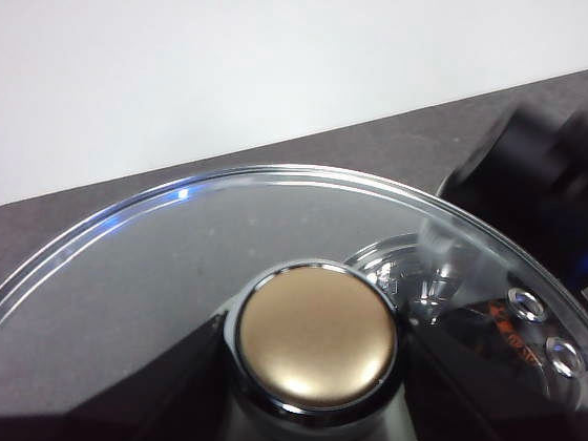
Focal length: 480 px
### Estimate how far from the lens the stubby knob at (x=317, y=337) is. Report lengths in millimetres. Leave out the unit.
107

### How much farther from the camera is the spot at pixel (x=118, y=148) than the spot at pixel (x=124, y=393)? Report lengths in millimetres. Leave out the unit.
743

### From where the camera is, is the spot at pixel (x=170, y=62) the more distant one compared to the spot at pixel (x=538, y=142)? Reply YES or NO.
YES.

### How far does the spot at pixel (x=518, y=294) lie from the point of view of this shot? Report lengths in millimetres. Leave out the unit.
188

